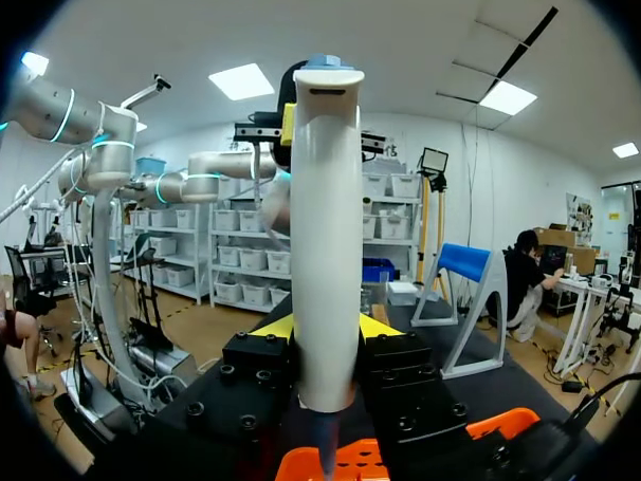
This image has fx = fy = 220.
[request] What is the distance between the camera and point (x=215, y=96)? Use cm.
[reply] Roughly 216 cm from the viewpoint.
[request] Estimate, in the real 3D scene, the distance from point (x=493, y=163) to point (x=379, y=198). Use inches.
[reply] Somewhere around 77 in.
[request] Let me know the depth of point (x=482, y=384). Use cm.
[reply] Point (x=482, y=384) sits about 29 cm away.
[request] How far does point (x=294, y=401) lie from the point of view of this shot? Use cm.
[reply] 31 cm from the camera.
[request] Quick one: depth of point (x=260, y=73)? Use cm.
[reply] 177 cm.
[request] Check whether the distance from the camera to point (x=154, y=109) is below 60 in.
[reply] No
